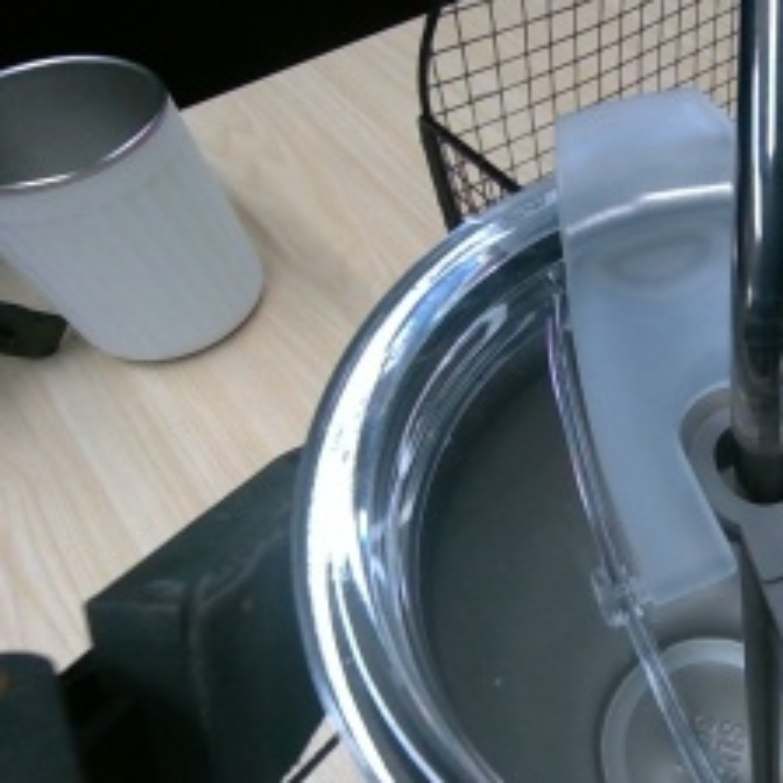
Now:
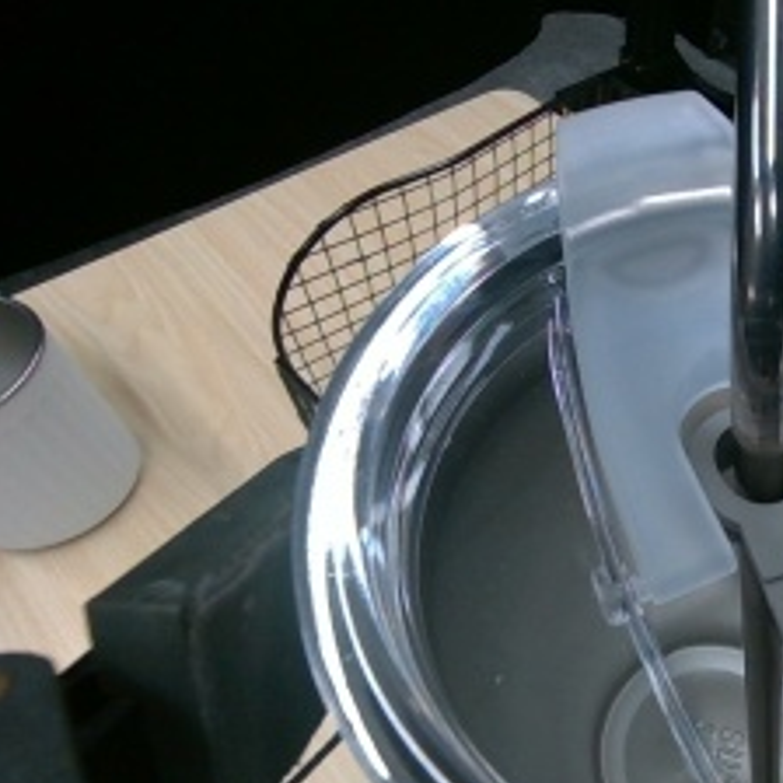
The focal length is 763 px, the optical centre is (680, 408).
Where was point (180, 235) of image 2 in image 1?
[298, 75]
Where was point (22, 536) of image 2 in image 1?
[145, 342]
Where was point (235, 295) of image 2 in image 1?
[358, 128]
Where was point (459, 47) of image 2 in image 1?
out of view
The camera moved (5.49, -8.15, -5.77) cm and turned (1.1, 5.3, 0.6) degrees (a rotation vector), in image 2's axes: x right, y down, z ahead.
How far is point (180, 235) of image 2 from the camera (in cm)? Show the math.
Match in image 1: (298, 75)
Lens distortion: small
Without the rotation = (298, 75) rotated by (-1.1, -5.3, -0.6) degrees = (205, 80)
Shift in y = 80 - 235 = -155 px
Pixels from centre = 80 - 408 = -328 px
Depth = (focal length * move down - pixels from centre * move ahead) / shift = (763 * (-8.15) - (-328) * (-5.77)) / (-155) = (-6218.45 - 1892.56) / (-155) = -8111.01 / (-155) = 52.3 cm
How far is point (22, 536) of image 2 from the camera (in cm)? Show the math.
Match in image 1: (145, 342)
Lens distortion: small
Without the rotation = (145, 342) rotated by (-1.1, -5.3, -0.6) degrees = (32, 359)
Shift in y = 359 - 536 = -177 px
Pixels from centre = 359 - 408 = -49 px
Depth = (focal length * move down - pixels from centre * move ahead) / shift = (763 * (-8.15) - (-49) * (-5.77)) / (-177) = (-6218.45 - 282.73) / (-177) = -6501.18 / (-177) = 36.7 cm
